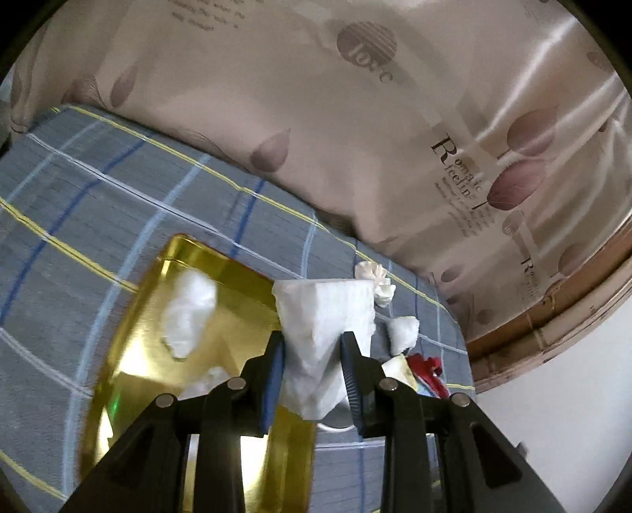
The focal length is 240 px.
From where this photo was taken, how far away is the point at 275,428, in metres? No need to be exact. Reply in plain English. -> Close to 0.20 m.
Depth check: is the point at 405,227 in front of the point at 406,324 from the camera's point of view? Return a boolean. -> false
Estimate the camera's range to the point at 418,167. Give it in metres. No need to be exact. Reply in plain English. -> It's about 0.35 m away.
